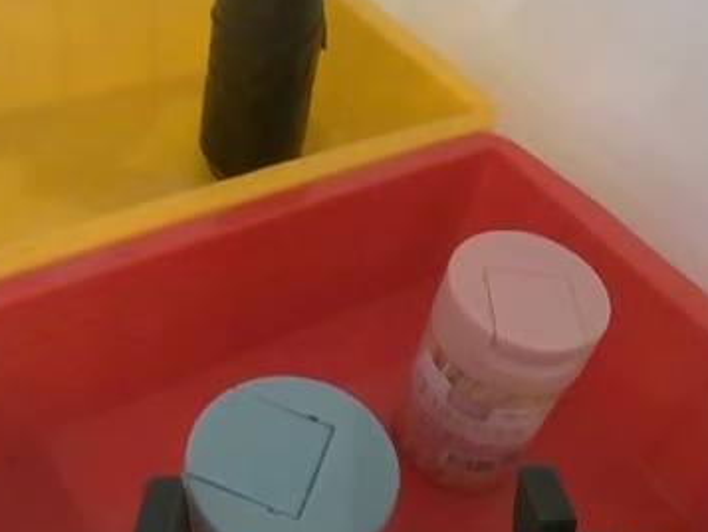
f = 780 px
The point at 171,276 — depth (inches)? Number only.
9.4

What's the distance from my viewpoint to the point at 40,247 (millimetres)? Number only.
219

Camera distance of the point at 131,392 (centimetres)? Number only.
26.0

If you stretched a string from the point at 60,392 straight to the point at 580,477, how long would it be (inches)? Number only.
7.0

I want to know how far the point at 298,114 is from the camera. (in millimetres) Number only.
330

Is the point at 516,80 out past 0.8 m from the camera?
no

